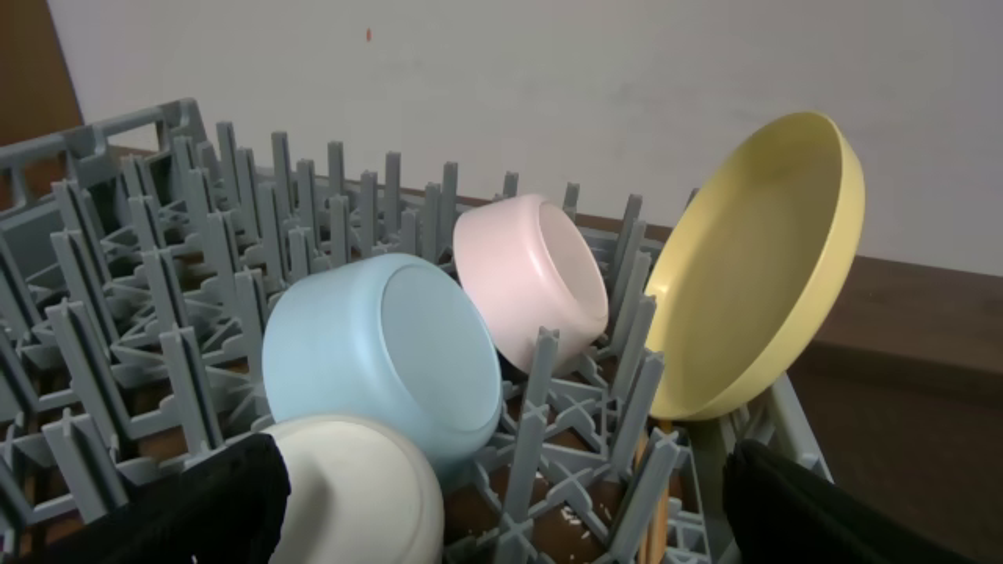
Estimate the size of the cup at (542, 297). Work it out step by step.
Actual size ≈ 10.3 cm
Edge pixels: (491, 203), (574, 354)
Size in the image = √((574 - 491)² + (354 - 203)²) = 172 px
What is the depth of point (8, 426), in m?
0.266
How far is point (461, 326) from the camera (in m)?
0.250
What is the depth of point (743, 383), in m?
0.219
